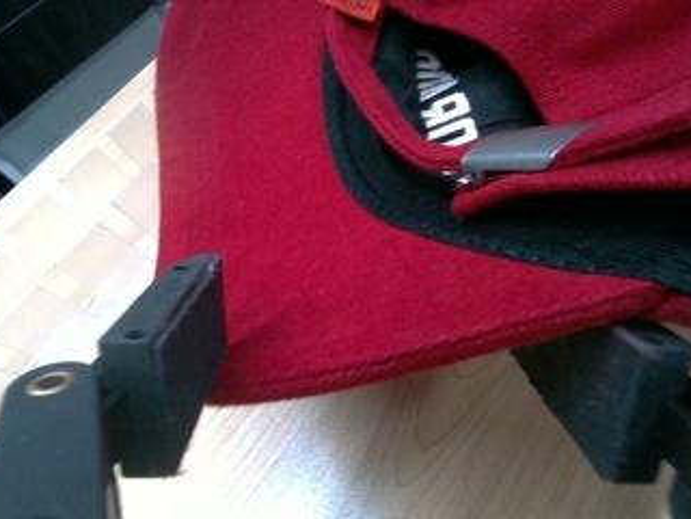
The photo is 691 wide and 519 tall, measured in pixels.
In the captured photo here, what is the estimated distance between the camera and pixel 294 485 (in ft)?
0.580

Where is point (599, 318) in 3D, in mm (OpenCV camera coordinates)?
(41, 10, 76)

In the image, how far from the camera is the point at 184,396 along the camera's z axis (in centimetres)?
7.6

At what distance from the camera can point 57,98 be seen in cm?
156.7

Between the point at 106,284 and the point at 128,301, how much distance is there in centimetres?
1.6

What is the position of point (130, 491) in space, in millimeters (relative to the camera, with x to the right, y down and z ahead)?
(-94, 102, 198)

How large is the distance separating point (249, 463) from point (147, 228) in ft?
0.411

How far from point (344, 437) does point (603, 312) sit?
129 mm

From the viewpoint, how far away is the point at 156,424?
0.069m

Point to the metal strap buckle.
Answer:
(523, 152)

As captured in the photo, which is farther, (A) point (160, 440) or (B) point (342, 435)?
(B) point (342, 435)

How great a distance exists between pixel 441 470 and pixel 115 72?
6.450 feet

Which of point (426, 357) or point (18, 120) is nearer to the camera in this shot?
point (426, 357)

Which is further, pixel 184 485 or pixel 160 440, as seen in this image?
pixel 184 485

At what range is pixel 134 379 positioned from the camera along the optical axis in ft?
0.220

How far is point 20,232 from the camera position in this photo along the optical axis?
241 millimetres

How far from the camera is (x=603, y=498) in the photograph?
5.61 inches

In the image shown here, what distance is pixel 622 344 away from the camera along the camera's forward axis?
73 millimetres
